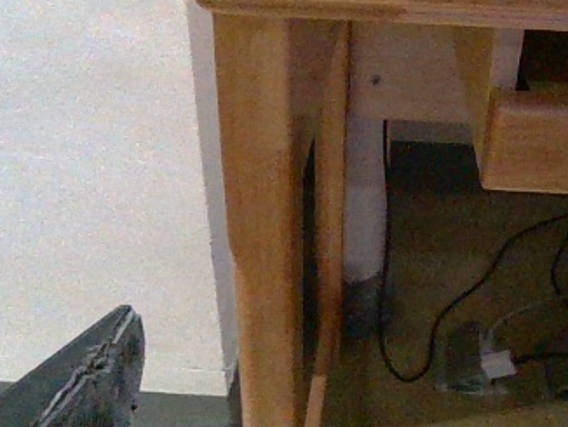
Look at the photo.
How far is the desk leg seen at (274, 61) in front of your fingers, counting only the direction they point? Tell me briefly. I'd say 0.242 m.
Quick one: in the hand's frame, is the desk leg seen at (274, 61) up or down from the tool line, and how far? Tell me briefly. The gripper should go 0.043 m down.
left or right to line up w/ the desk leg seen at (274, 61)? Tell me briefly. For the desk leg seen at (274, 61), it's left.
